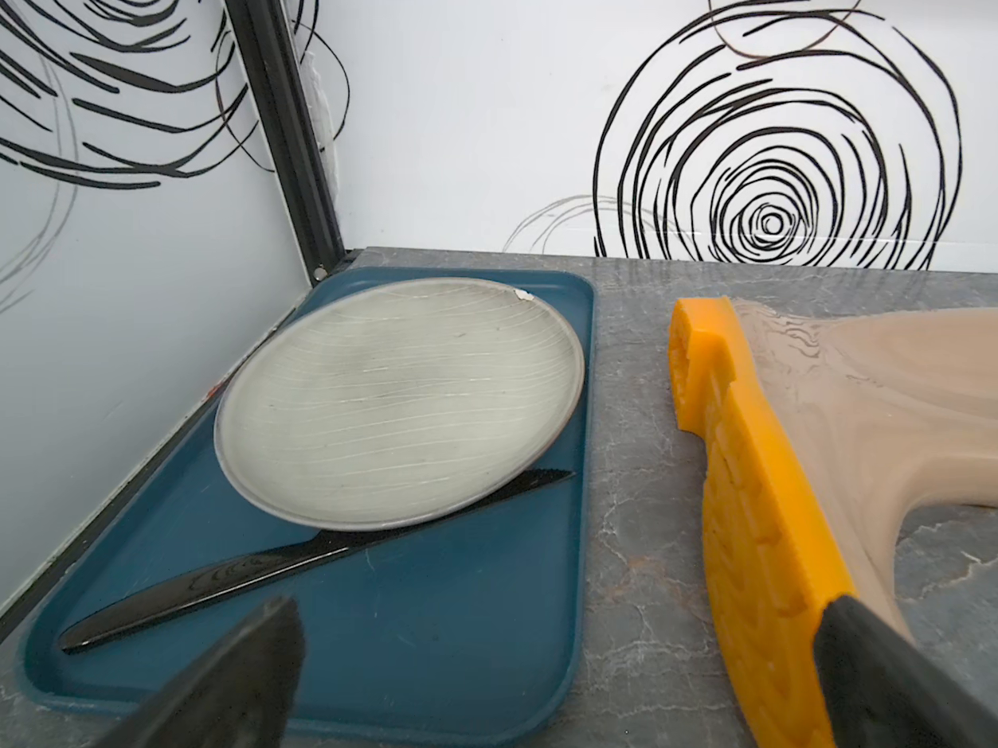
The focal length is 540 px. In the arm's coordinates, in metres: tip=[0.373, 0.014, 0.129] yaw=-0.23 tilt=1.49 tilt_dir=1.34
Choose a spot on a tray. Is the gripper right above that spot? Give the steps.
Tray: pixel (464, 613)
Spot straight below the gripper: below the picture
Error right in the picture ~ -0.043 m
Error up in the picture ~ 0.074 m
Picture right, in the arm's axes = (cos(yaw), sin(yaw)) = (cos(-0.23), sin(-0.23)) = (0.974, -0.228)
Picture up, in the arm's axes = (-sin(yaw), cos(yaw)) = (0.228, 0.974)
Move = error right * picture right + error up * picture up = -0.043 * (0.974, -0.228) + 0.074 * (0.228, 0.974) = (-0.025, 0.082) m
Goal = tip + move = (0.373, 0.014) + (-0.025, 0.082) = (0.348, 0.096) m
Length of the move = sqrt((-0.025)**2 + 0.082**2) = 0.086 m
Lined up (within 0.02 m)? 0.086 >= 0.02, so no
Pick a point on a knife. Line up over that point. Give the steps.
Knife: pixel (217, 582)
Spot straight below the gripper: below the picture
Error right in the picture ~ -0.151 m
Error up in the picture ~ 0.084 m
Picture right, in the arm's axes = (cos(yaw), sin(yaw)) = (cos(-0.23), sin(-0.23)) = (0.974, -0.228)
Picture up, in the arm's axes = (-sin(yaw), cos(yaw)) = (0.228, 0.974)
Move = error right * picture right + error up * picture up = -0.151 * (0.974, -0.228) + 0.084 * (0.228, 0.974) = (-0.128, 0.116) m
Goal = tip + move = (0.373, 0.014) + (-0.128, 0.116) = (0.245, 0.130) m
Length of the move = sqrt((-0.128)**2 + 0.116**2) = 0.173 m
Lined up already (within 0.02 m)? 0.173 >= 0.02, so no
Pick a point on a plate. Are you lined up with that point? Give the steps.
Plate: pixel (397, 397)
Spot straight below the gripper: below the picture
Error right in the picture ~ -0.096 m
Error up in the picture ~ 0.184 m
Picture right, in the arm's axes = (cos(yaw), sin(yaw)) = (cos(-0.23), sin(-0.23)) = (0.974, -0.228)
Picture up, in the arm's axes = (-sin(yaw), cos(yaw)) = (0.228, 0.974)
Move = error right * picture right + error up * picture up = -0.096 * (0.974, -0.228) + 0.184 * (0.228, 0.974) = (-0.052, 0.201) m
Goal = tip + move = (0.373, 0.014) + (-0.052, 0.201) = (0.321, 0.215) m
Length of the move = sqrt((-0.052)**2 + 0.201**2) = 0.208 m
Lined up (within 0.02 m)? 0.208 >= 0.02, so no
